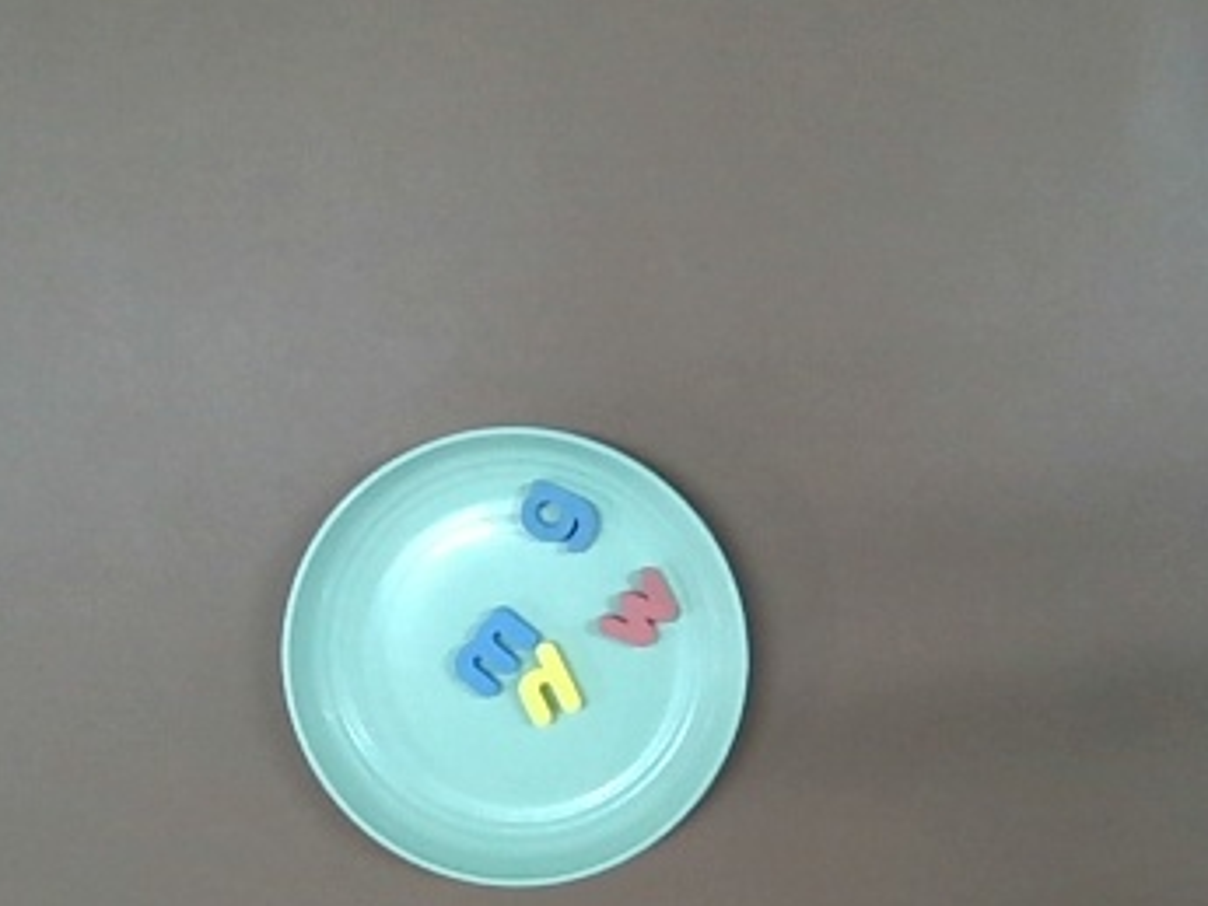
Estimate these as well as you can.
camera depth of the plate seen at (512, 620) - 597 millimetres.
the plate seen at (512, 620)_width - 198 millimetres.
